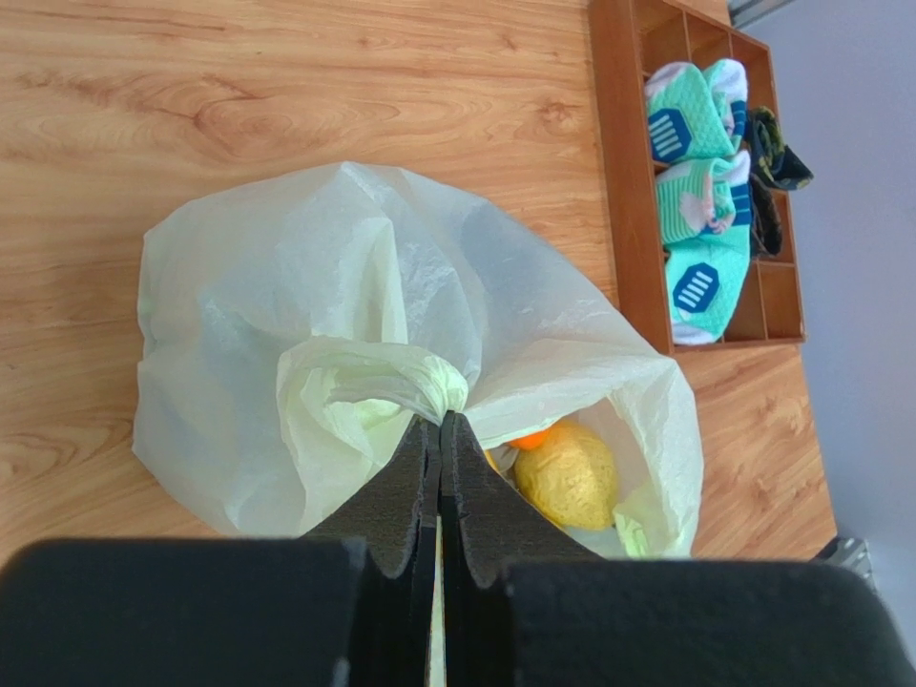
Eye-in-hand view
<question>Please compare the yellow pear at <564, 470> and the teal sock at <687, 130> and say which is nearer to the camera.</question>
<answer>yellow pear</answer>
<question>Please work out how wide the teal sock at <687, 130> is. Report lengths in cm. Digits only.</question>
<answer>5.9</answer>
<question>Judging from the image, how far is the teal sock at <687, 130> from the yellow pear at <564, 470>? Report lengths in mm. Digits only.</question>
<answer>332</answer>
